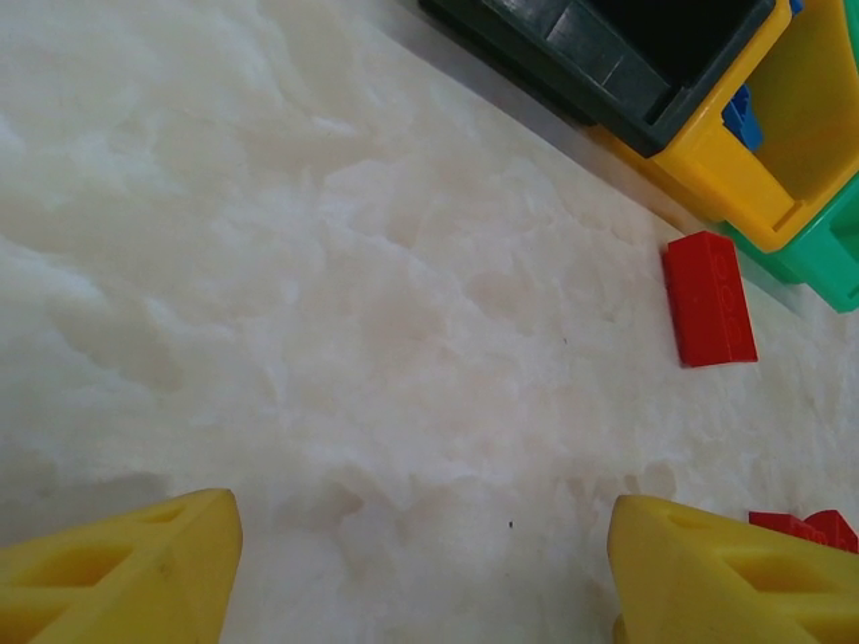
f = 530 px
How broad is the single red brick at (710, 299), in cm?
To grasp the single red brick at (710, 299), the gripper must open about 3.8 cm.

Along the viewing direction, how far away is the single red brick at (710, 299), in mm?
The estimated depth of the single red brick at (710, 299) from the camera is 247 mm.

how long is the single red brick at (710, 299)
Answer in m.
From one end to the other, the single red brick at (710, 299) is roughly 0.063 m.

